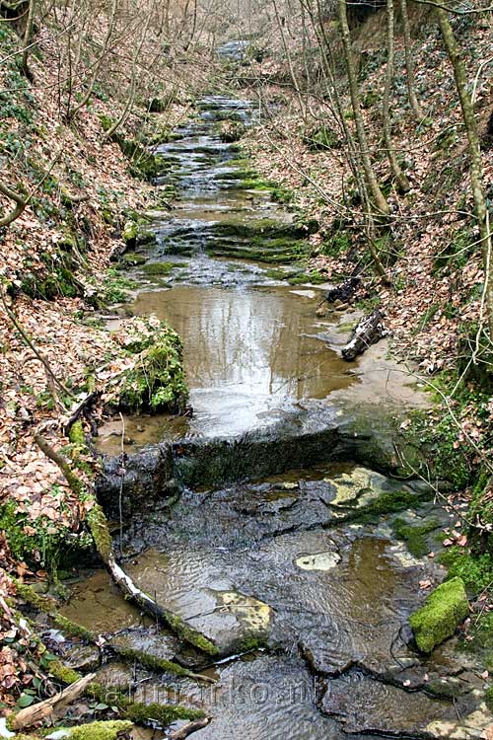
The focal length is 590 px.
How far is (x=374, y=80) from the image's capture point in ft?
56.0

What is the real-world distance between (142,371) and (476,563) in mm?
4096

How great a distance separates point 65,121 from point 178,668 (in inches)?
525

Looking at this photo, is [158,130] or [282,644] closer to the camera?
[282,644]

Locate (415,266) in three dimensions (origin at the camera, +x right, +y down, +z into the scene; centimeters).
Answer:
(285, -174, 998)

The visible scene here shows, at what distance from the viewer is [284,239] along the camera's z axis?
14117 millimetres

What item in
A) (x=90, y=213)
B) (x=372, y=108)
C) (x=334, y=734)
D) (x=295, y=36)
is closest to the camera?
(x=334, y=734)

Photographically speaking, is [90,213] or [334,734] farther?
[90,213]

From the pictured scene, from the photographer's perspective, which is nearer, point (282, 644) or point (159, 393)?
point (282, 644)

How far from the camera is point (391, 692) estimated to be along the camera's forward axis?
4266mm

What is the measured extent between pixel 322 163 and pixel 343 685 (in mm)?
14466

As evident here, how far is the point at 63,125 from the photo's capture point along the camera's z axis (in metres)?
13.9

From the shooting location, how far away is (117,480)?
598 cm

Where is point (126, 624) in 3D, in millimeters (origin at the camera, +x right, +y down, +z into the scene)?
(-956, 2025, 4727)

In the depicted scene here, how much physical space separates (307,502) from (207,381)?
2416 mm

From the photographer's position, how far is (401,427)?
6.86 metres

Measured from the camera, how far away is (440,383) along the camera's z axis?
23.9 feet

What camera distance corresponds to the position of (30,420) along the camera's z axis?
6.10 metres

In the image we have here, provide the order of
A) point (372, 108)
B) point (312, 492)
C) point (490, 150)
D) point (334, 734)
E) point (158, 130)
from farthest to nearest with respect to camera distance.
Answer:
1. point (158, 130)
2. point (372, 108)
3. point (490, 150)
4. point (312, 492)
5. point (334, 734)

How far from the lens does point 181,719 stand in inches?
157

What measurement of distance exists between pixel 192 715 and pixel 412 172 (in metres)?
10.7

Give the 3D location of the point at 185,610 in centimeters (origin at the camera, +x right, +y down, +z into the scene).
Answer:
(-50, 200, 493)

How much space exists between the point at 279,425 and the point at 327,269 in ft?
21.0
